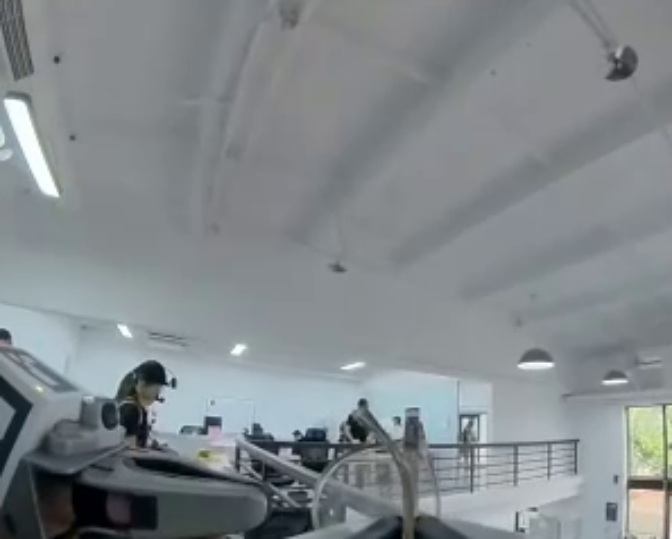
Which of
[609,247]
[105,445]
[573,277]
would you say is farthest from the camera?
[573,277]

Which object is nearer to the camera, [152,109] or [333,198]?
[152,109]

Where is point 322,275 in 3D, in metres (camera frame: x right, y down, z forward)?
(-0.192, 0.076, 4.848)

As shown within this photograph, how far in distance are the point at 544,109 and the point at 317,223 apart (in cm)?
276.8

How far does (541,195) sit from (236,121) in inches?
116.69

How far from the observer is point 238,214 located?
4146 mm

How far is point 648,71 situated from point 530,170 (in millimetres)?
1420

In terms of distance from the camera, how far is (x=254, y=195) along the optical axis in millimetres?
3845

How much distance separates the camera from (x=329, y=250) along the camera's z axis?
4.92 metres

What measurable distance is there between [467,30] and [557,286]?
410.3cm

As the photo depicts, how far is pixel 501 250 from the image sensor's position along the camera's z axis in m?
4.30

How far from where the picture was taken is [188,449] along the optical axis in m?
3.25

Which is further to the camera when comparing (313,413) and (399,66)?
(313,413)

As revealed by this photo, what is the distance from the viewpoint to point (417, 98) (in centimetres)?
256.8

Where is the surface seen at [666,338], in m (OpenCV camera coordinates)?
(5.747, 0.952, 4.186)

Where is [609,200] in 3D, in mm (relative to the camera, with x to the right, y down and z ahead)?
(2876, -898, 3004)

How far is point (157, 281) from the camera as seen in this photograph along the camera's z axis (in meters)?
4.28

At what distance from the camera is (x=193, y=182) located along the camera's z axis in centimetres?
340.9

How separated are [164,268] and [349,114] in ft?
9.63

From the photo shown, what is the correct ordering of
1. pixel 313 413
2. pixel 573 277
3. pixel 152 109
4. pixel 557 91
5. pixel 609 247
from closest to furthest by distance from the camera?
pixel 557 91, pixel 152 109, pixel 609 247, pixel 573 277, pixel 313 413

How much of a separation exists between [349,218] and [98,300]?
10.662ft

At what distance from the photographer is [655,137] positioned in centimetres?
215.8

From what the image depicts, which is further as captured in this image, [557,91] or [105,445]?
[557,91]
